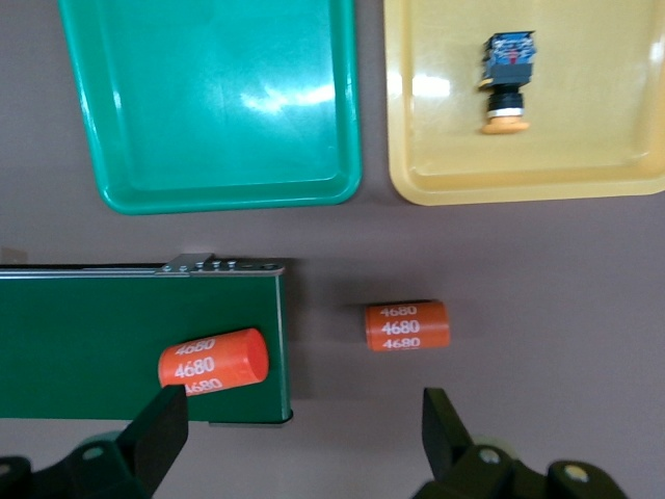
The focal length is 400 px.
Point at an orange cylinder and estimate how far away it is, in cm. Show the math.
Pixel: (218, 363)
Edge pixels: (159, 375), (267, 352)
Span in the image = sqrt((267 - 159)^2 + (375 - 352)^2) = 110 px
Actual span ≈ 9.3 cm
Depth = focal length * actual span / span in the image = 400 * 9.3 / 110 = 33.8 cm
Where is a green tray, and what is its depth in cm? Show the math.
Pixel: (220, 103)
Edge pixels: (81, 108), (355, 96)
Span in the image = sqrt((355 - 81)^2 + (108 - 96)^2) = 274 px
Actual span ≈ 25.0 cm
Depth = focal length * actual span / span in the image = 400 * 25.0 / 274 = 36.5 cm
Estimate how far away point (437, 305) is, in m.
0.406
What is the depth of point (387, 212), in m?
0.400
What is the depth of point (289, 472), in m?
0.494
